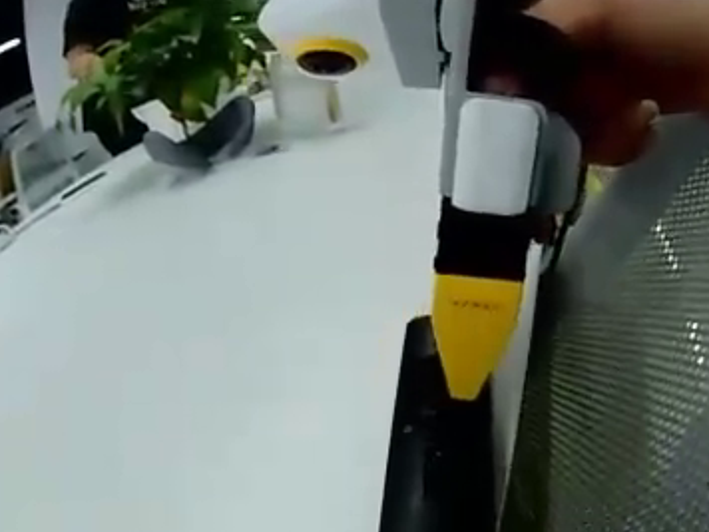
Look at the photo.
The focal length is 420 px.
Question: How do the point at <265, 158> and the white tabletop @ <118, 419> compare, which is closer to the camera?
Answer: The white tabletop @ <118, 419>

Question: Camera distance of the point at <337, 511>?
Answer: 135 mm

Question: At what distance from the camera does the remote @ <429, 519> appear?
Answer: 99 mm

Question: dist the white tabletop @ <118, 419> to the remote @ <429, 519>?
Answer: 182 mm

